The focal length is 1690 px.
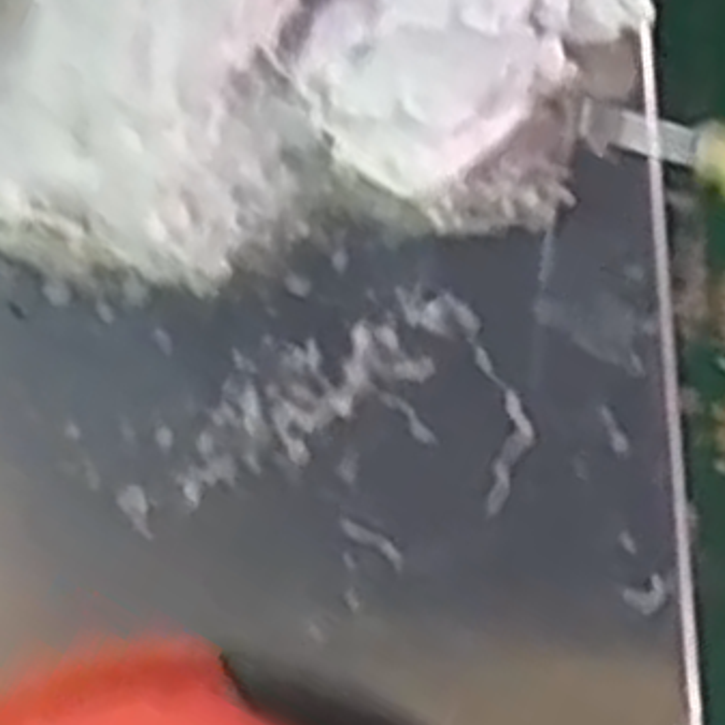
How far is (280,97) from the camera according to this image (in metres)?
0.342

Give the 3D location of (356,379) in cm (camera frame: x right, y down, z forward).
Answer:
(-0.1, 0.3, 31.6)

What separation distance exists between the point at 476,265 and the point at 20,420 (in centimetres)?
9.1

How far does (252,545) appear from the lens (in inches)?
11.79

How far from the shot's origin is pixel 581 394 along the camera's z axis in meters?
0.315

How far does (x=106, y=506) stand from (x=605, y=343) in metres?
0.098

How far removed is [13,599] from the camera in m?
0.293

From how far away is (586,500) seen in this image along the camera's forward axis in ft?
1.001

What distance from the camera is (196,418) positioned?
313 millimetres

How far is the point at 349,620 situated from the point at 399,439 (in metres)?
0.037

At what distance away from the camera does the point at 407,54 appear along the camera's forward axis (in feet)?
1.108

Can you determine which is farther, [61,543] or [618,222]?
[618,222]

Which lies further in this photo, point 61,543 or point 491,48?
point 491,48

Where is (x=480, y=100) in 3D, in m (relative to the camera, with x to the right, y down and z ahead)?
(0.023, -0.051, 0.334)

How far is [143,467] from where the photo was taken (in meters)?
0.308

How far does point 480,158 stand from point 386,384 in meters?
0.052

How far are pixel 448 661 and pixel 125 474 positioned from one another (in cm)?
6.7

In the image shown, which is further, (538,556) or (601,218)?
(601,218)

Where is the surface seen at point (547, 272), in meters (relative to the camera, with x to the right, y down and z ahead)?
(0.036, -0.017, 0.327)

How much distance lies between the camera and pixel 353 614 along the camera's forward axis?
0.293m

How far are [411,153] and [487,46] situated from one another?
0.086 ft
